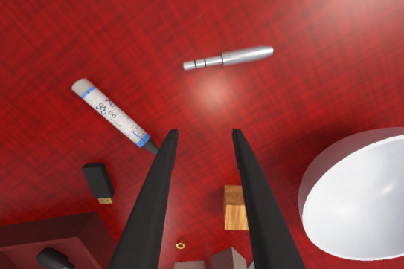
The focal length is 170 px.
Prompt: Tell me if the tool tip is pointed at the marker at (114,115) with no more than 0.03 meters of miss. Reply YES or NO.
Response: NO

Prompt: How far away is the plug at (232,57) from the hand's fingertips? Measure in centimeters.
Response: It's 6 centimeters.

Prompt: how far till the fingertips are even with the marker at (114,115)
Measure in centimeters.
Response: It's 2 centimeters.

